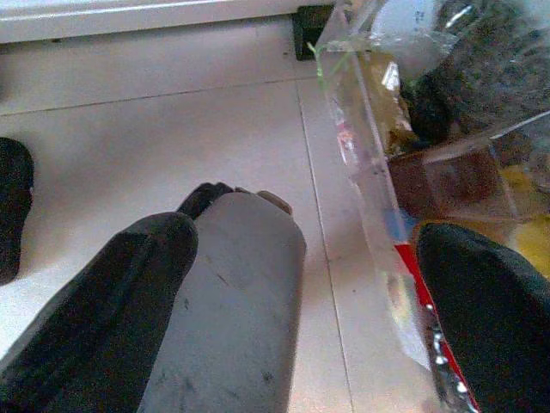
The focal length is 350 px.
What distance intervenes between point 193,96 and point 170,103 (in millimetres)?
36

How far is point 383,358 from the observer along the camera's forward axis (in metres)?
0.50

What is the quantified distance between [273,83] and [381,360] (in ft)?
1.45

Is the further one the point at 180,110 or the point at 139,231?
the point at 180,110

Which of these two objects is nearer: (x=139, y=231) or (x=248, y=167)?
(x=139, y=231)

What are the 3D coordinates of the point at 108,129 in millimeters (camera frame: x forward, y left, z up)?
(501, 241, 105)

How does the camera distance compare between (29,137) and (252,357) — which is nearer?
(252,357)

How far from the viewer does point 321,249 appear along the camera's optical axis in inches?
20.02

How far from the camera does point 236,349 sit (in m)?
0.10

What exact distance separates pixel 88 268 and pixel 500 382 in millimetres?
85

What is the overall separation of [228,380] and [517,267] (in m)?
0.07

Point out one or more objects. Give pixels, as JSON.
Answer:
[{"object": "floor", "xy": [172, 129]}]

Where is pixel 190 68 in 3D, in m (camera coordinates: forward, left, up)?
(0.519, 0.127, 0.200)

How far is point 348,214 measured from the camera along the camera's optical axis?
0.52 meters

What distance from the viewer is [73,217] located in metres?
0.48

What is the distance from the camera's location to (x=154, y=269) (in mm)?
73

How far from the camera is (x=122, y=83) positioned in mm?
508

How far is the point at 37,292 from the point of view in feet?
1.53
